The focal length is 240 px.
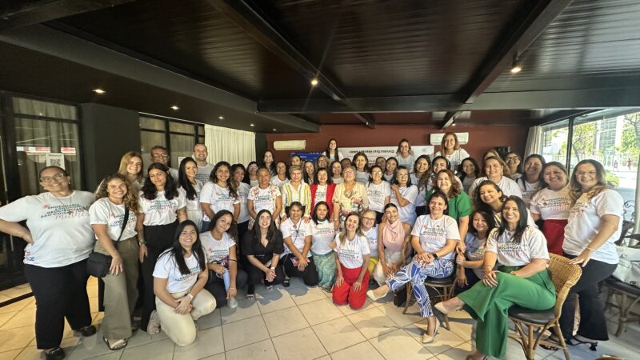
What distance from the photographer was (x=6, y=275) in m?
3.33

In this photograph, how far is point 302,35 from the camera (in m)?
2.23

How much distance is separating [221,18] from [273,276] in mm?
2845

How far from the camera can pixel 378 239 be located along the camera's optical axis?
10.4 ft

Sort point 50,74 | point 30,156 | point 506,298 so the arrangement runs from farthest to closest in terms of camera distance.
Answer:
1. point 30,156
2. point 50,74
3. point 506,298

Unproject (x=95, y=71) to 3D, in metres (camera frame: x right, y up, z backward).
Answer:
(-2.23, 1.08, -2.40)

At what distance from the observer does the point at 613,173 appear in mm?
4230

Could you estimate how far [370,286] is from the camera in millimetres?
3359

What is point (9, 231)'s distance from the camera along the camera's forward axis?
6.61ft

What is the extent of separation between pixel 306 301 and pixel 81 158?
4271mm

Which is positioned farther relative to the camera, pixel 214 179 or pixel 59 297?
pixel 214 179

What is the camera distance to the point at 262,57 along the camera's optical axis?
2.75 metres

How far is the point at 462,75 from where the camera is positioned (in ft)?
10.7

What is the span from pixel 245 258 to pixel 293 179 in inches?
50.1

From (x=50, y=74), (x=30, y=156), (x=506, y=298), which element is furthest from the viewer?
(x=30, y=156)

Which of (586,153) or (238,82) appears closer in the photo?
(238,82)

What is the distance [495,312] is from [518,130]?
759 centimetres

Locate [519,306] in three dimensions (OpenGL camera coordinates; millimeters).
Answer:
(1666, -1052, -2020)

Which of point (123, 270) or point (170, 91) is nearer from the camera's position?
point (123, 270)

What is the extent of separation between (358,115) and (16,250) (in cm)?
606

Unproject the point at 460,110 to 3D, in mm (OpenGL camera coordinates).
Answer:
(2435, 1200, -4195)

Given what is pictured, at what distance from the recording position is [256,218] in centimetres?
326

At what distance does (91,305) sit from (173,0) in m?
3.48
